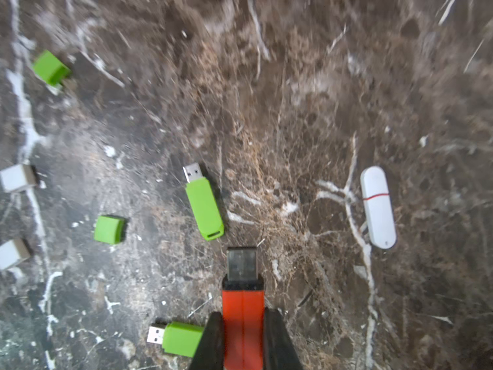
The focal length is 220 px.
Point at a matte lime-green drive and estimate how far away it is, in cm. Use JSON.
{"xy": [203, 202], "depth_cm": 16.7}
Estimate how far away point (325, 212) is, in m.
0.178
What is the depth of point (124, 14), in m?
0.176
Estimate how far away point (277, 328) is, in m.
0.080
